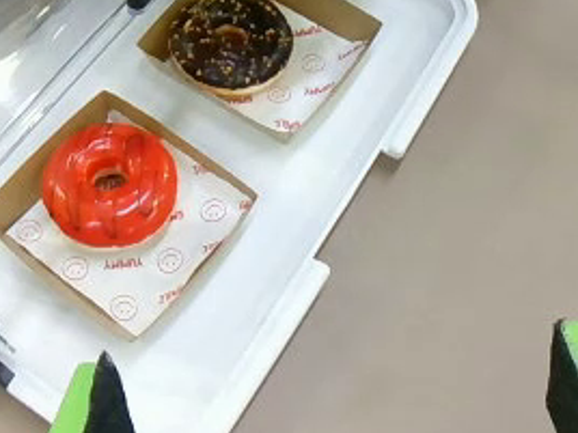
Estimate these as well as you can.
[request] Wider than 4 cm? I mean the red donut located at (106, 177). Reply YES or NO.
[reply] YES
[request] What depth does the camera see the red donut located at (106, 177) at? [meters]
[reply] ~0.52 m
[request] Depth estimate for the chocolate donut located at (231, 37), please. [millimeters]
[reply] ~586 mm
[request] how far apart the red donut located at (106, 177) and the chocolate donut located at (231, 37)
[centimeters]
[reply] ~15 cm
